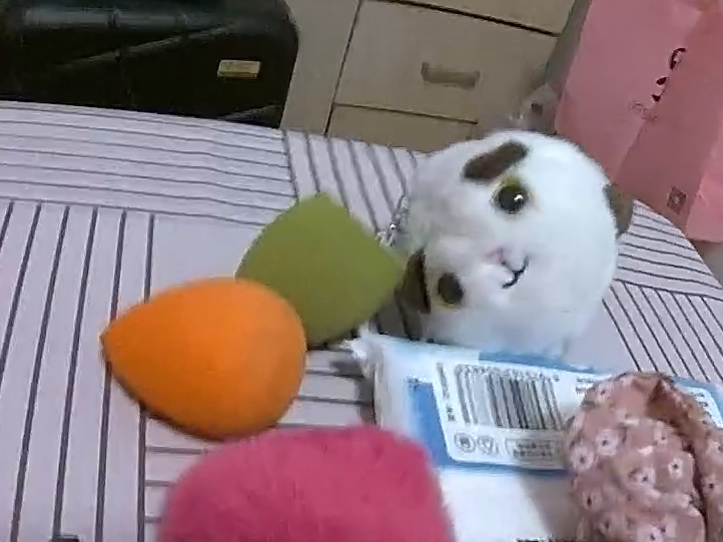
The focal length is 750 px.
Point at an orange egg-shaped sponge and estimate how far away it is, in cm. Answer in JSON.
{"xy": [211, 357], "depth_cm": 18.1}
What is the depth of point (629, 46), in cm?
80.4
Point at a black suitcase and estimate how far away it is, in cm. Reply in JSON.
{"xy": [211, 53], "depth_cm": 77.1}
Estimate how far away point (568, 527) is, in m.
0.181
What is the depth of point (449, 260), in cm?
20.8
